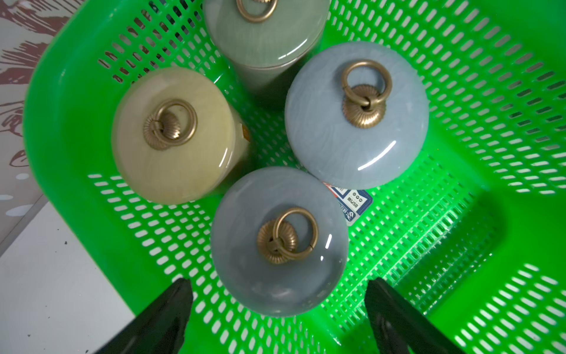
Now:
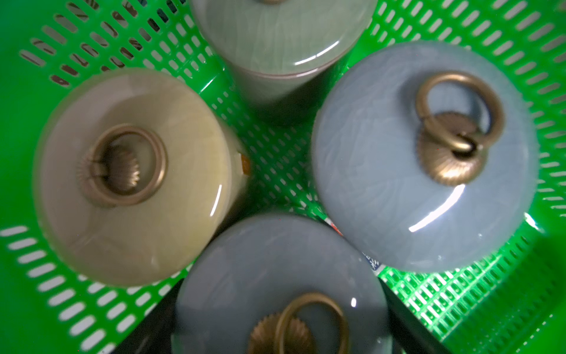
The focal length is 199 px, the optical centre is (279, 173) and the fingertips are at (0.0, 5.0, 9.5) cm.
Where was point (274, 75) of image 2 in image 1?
[261, 68]
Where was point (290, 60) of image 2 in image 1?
[270, 57]
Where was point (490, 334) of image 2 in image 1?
[444, 270]
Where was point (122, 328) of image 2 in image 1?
[171, 249]
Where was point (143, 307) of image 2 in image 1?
[182, 240]
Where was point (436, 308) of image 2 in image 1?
[400, 250]
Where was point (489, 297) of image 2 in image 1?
[440, 240]
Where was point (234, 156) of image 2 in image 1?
[237, 124]
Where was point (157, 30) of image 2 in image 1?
[181, 40]
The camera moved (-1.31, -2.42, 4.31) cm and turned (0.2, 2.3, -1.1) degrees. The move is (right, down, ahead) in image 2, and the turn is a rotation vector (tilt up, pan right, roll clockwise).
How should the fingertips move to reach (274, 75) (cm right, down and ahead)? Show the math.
Match in image 1: (261, 68)
Lens distortion: small
Without the rotation = (261, 68) rotated by (-0.2, -2.3, 1.1) degrees = (255, 68)
Shift in x = 255 - 274 = -19 px
Pixels from centre = 255 - 279 = -24 px
Depth = (focal length * move right - pixels from centre * move ahead) / shift = (199 * (-1.31) - (-24) * 4.31) / (-19) = (-260.69 - (-103.44)) / (-19) = -157.25 / (-19) = 8.3 cm
Right of the camera ~ -0.2 cm
Down from the camera ~ -3.8 cm
Offset = (right, down, depth) - fingertips = (-0.2, -3.8, 8.3) - (0.0, 5.0, 9.5) = (-0.2, -8.8, -1.2) cm
If I closed now, would that point be between the fingertips? no
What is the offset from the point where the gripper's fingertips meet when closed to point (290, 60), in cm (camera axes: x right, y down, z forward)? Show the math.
Match in image 1: (270, 57)
Lens distortion: small
Without the rotation = (270, 57) rotated by (-0.2, -2.3, 1.1) degrees = (264, 57)
Shift in x = 264 - 290 = -26 px
Pixels from centre = 264 - 279 = -15 px
Depth = (focal length * move right - pixels from centre * move ahead) / shift = (199 * (-1.31) - (-15) * 4.31) / (-26) = (-260.69 - (-64.65)) / (-26) = -196.04 / (-26) = 7.5 cm
Right of the camera ~ 0.4 cm
Down from the camera ~ -4.0 cm
Offset = (right, down, depth) - fingertips = (0.4, -4.0, 7.5) - (0.0, 5.0, 9.5) = (0.4, -9.0, -2.0) cm
If I closed now, would that point be between the fingertips? no
